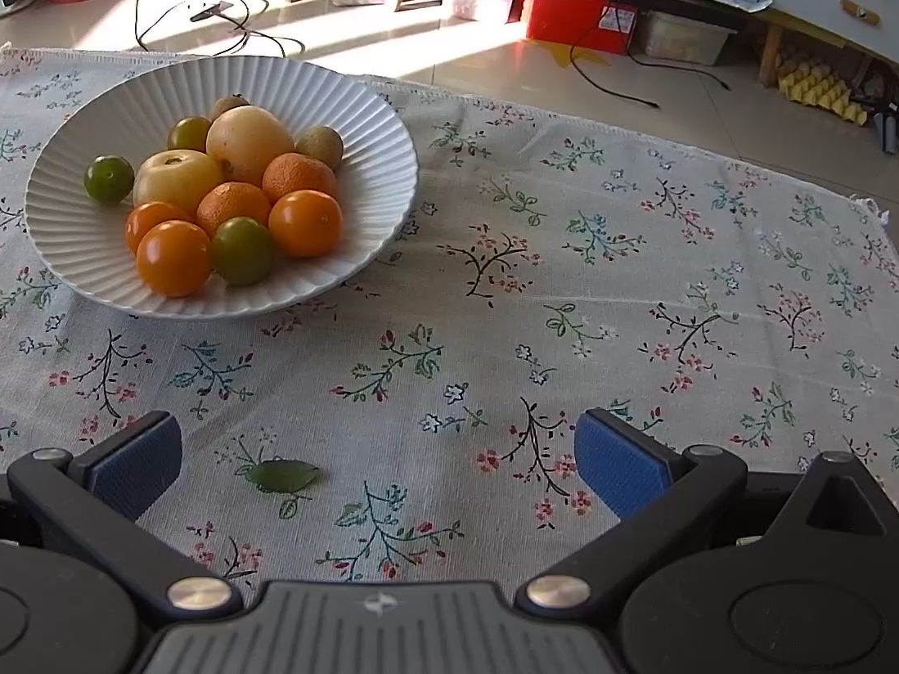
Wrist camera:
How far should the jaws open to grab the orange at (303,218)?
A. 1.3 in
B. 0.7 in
A
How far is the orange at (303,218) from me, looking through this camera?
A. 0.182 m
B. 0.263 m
B
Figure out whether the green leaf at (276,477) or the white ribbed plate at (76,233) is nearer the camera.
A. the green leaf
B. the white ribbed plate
A
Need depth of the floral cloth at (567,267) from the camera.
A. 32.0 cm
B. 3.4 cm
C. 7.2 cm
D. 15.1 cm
A
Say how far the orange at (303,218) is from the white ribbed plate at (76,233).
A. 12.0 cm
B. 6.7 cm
A
